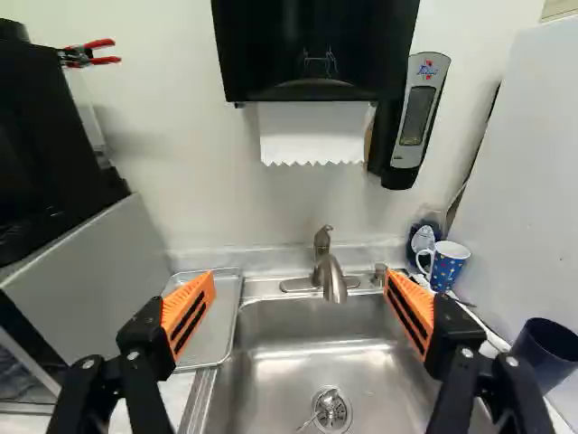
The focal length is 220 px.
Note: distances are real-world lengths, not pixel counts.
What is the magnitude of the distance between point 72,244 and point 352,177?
0.65 metres

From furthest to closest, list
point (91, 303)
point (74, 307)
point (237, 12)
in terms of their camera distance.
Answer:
point (91, 303), point (74, 307), point (237, 12)

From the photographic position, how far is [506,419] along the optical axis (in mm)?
84

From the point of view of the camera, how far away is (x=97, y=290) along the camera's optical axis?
1.355 ft

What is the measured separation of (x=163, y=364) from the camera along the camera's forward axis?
0.378 ft

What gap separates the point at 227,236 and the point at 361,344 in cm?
57.2

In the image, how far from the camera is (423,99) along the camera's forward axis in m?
0.47

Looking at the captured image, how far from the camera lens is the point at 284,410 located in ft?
1.91

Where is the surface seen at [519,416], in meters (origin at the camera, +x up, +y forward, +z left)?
(-0.072, 0.076, -0.084)

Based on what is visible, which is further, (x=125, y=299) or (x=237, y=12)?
(x=125, y=299)

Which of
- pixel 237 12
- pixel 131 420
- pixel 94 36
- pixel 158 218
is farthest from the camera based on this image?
pixel 158 218

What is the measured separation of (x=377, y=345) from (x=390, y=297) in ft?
2.19

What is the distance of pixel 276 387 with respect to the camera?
62.7 cm

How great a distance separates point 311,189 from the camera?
0.65 m

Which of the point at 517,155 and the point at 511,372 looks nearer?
the point at 511,372

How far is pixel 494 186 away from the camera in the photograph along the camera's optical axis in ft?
1.74

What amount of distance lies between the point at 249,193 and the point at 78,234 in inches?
15.01

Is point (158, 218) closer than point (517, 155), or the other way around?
point (517, 155)

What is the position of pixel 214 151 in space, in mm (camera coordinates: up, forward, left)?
(198, 573, 221)

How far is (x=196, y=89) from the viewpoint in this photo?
19.73 inches

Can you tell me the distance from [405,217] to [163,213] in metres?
0.77

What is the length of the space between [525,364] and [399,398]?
67.6 centimetres

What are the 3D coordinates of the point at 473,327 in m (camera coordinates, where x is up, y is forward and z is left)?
(-0.053, 0.109, -0.091)
